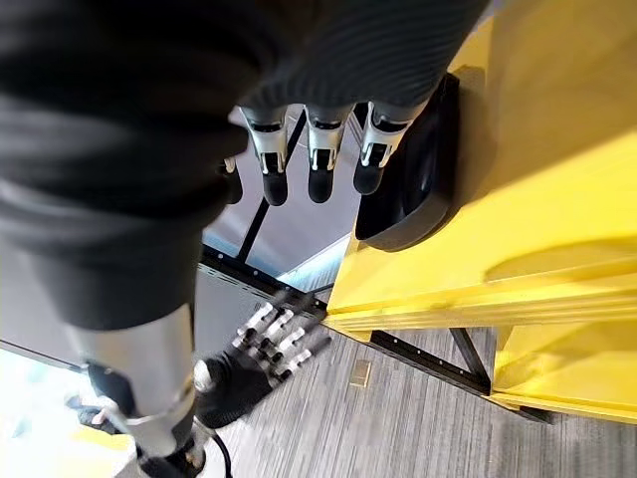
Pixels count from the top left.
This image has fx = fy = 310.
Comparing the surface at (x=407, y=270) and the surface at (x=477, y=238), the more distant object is the surface at (x=407, y=270).
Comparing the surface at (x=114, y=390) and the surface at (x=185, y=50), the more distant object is the surface at (x=114, y=390).
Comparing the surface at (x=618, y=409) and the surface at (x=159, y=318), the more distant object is the surface at (x=618, y=409).
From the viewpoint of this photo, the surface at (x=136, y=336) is 2.8 in away.
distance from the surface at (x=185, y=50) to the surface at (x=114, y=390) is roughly 3.2 in
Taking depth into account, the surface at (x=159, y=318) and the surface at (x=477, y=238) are 12.4 in apart.
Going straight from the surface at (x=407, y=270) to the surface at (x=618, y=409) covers 14.4 in.
